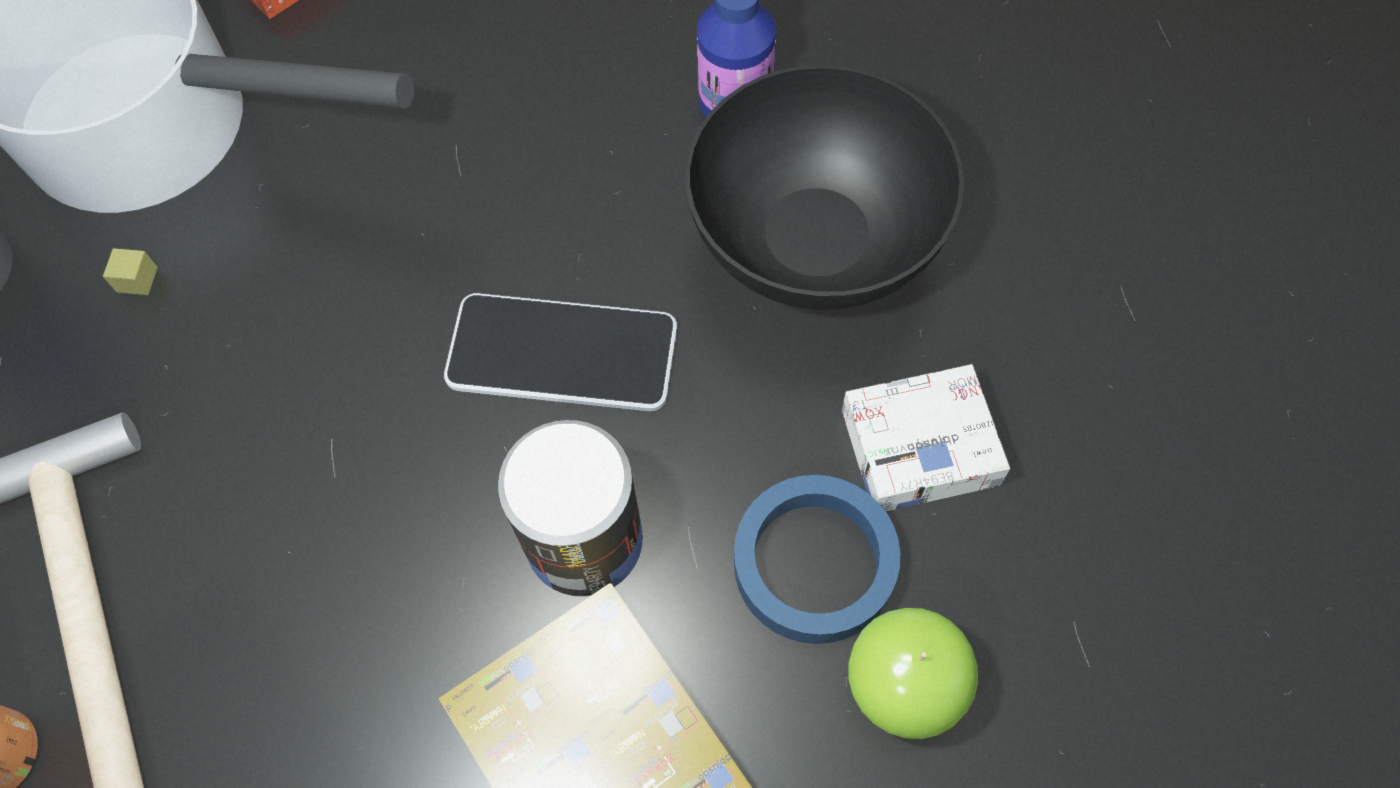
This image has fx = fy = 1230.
Query: I'd like the distance from the camera to the box at (924, 438).
Result: 76.8 cm
Query: Could you check which is nearer to the camera, the spot at (647, 482) or the pot at (118, 67)?
Result: the spot at (647, 482)
Query: For this image, determine the depth of the spot at (597, 644).
Result: 72.1 cm
Query: How far into the scene is the bottle at (732, 48), counting from the camera?
Result: 83.5 cm
Query: Tell me how far into the scene the spot at (100, 151) sits, measured from the camera.
Result: 82.5 cm
